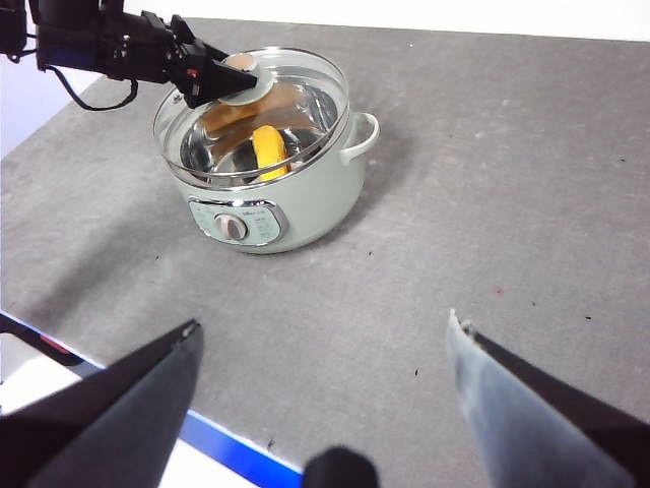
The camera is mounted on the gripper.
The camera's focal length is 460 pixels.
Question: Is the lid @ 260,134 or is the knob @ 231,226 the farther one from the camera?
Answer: the lid

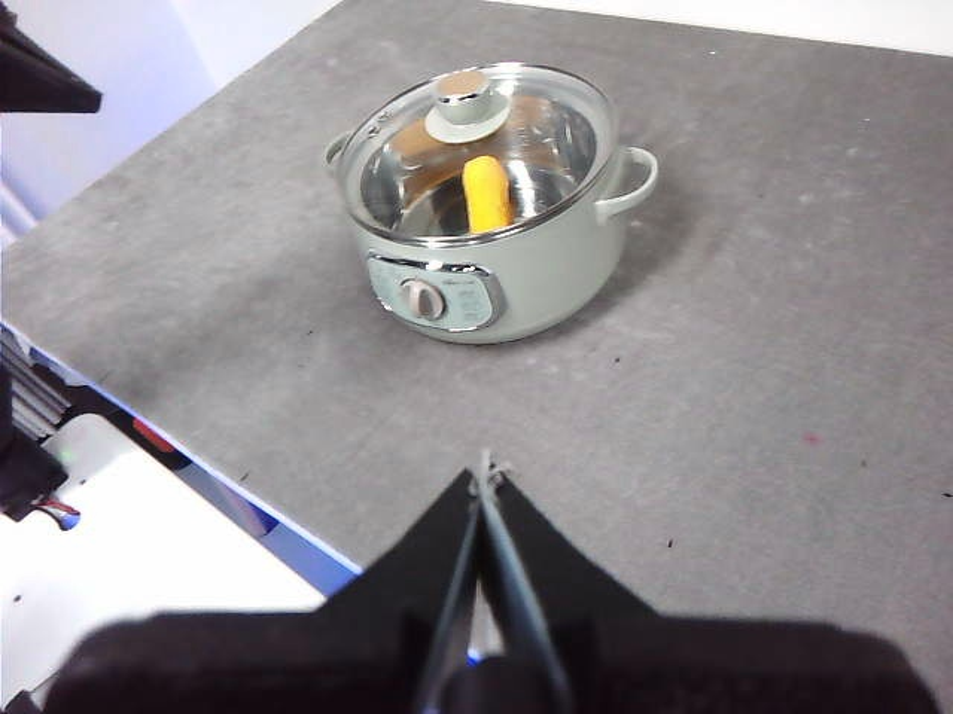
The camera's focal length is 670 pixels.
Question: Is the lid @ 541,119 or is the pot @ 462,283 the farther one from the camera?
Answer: the lid

